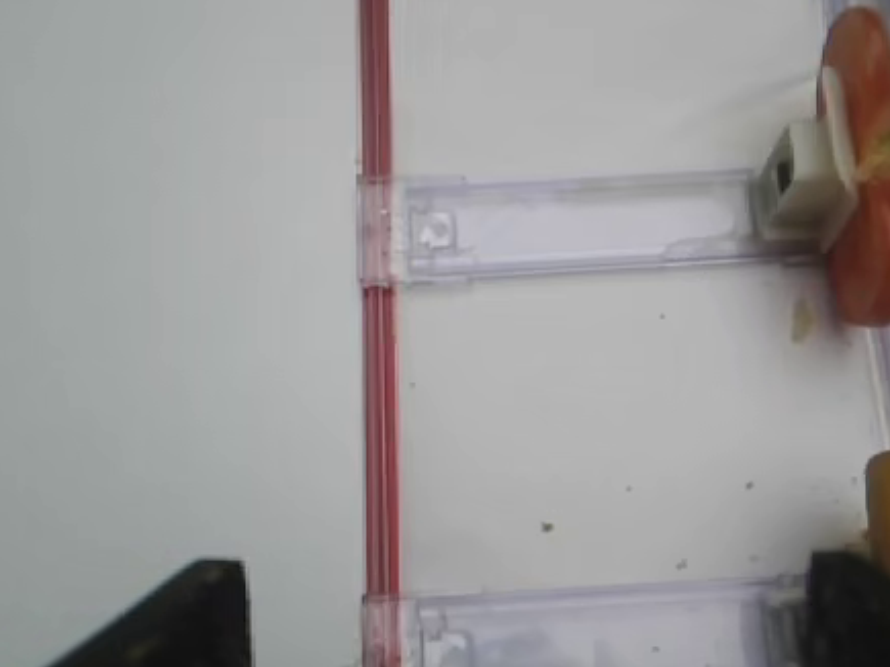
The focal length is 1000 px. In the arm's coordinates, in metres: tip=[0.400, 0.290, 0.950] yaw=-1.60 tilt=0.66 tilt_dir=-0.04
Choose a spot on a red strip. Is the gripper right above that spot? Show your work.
Red strip: pixel (377, 342)
Spot straight below the gripper: (514, 661)
Gap right in the picture ≈ -0.045 m
Gap up in the picture ≈ 0.102 m
Picture right, in the arm's axes = (cos(yaw), sin(yaw)) = (cos(-1.60), sin(-1.60)) = (-0.029, -1.000)
Picture up, in the arm's axes = (-sin(yaw), cos(yaw)) = (1.000, -0.029)
Move = gap right × picture right + gap up × picture up = -0.045 × (-0.029, -1.000) + 0.102 × (1.000, -0.029) = (0.103, 0.042) m
Target = tip + move = (0.400, 0.290) + (0.103, 0.042) = (0.503, 0.332) m
Length of the move = √(0.103² + 0.042²) = 0.111 m
Lined up (within 0.02 m)? 0.111 ≥ 0.02, so no
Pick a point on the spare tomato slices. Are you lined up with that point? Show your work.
Spare tomato slices: pixel (870, 205)
Spot straight below the gripper: (514, 661)
Gap right in the picture ≈ 0.100 m
Gap up in the picture ≈ 0.120 m
Picture right, in the arm's axes = (cos(yaw), sin(yaw)) = (cos(-1.60), sin(-1.60)) = (-0.029, -1.000)
Picture up, in the arm's axes = (-sin(yaw), cos(yaw)) = (1.000, -0.029)
Move = gap right × picture right + gap up × picture up = 0.100 × (-0.029, -1.000) + 0.120 × (1.000, -0.029) = (0.117, -0.103) m
Target = tip + move = (0.400, 0.290) + (0.117, -0.103) = (0.517, 0.187) m
Length of the move = √(0.117² + (-0.103)²) = 0.156 m
Lined up (within 0.02 m)? 0.156 ≥ 0.02, so no
